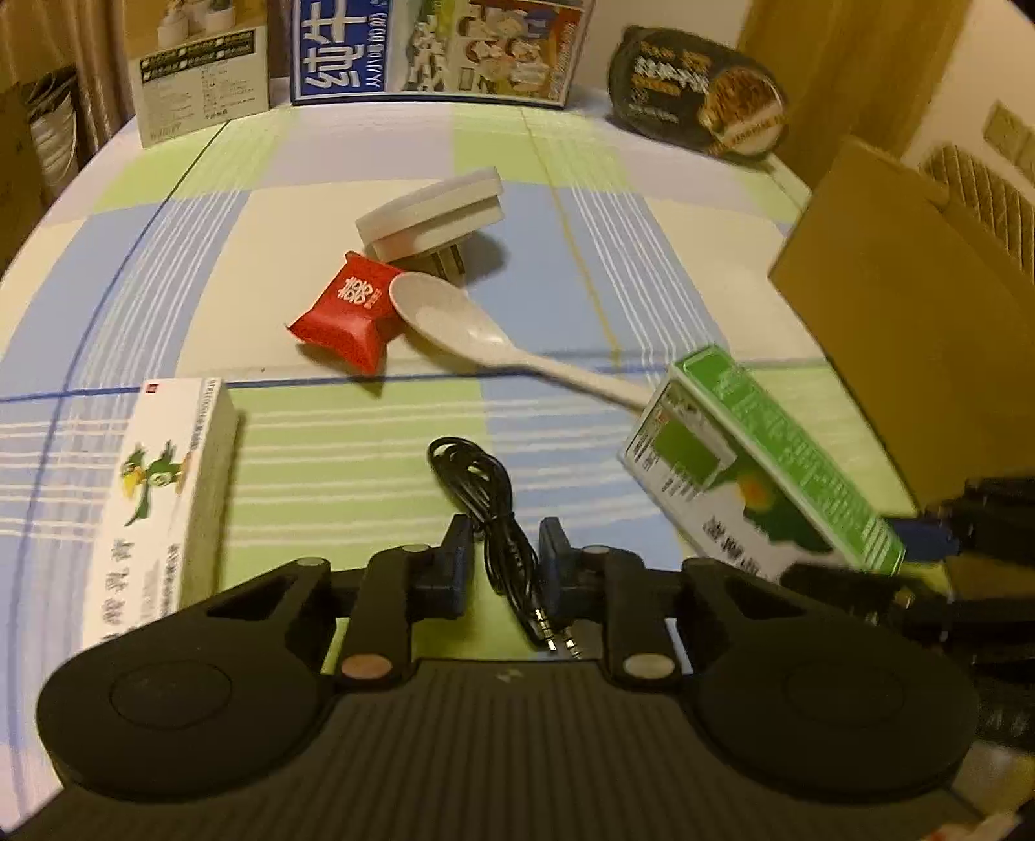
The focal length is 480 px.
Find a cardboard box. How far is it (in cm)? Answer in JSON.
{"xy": [195, 57], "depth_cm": 26.4}
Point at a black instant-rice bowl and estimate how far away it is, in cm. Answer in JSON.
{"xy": [684, 88], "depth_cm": 38.8}
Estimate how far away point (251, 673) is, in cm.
5.3
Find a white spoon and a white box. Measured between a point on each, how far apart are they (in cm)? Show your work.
White spoon: pixel (429, 305), depth ≈ 21.0 cm
White box: pixel (152, 565), depth ≈ 11.7 cm
Difference across the image ≈ 12.3 cm
Depth difference = 21.0 - 11.7 = 9.3 cm
Distance = sqrt(difference across the image^2 + depth difference^2) = sqrt(12.3^2 + 9.3^2) = 15.4 cm
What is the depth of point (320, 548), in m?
0.159
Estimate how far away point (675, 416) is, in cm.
16.9
